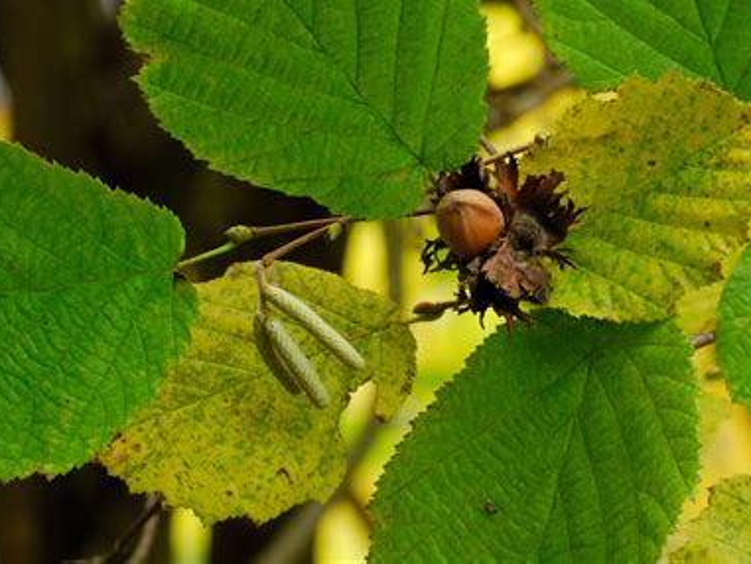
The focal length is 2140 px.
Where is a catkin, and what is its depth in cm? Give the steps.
Location: (314, 326)
Edges: (265, 286), (365, 365)
Size in the image = √((365 − 265)² + (365 − 286)²) = 127 px
Actual size ≈ 3.1 cm
Distance from the camera = focal length × actual size / size in the image = 2140 × 3.1 / 127 = 52.2 cm
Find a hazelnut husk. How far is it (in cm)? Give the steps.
Location: (499, 235)
Edges: (505, 158), (509, 328)
Size in the image = √((509 − 505)² + (328 − 158)²) = 170 px
Actual size ≈ 3.9 cm
Distance from the camera = focal length × actual size / size in the image = 2140 × 3.9 / 170 = 49.1 cm
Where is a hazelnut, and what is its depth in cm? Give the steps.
Location: (468, 221)
Edges: (444, 196), (489, 245)
Size in the image = √((489 − 444)² + (245 − 196)²) = 67 px
Actual size ≈ 1.5 cm
Distance from the camera = focal length × actual size / size in the image = 2140 × 1.5 / 67 = 47.9 cm
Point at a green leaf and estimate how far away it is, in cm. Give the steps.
Location: (251, 413)
Edges: (133, 488), (389, 302)
Size in the image = √((389 − 133)² + (488 − 302)²) = 316 px
Actual size ≈ 8.1 cm
Distance from the camera = focal length × actual size / size in the image = 2140 × 8.1 / 316 = 54.9 cm
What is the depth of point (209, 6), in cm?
51.4
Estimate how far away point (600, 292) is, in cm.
51.7
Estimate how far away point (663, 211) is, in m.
0.523
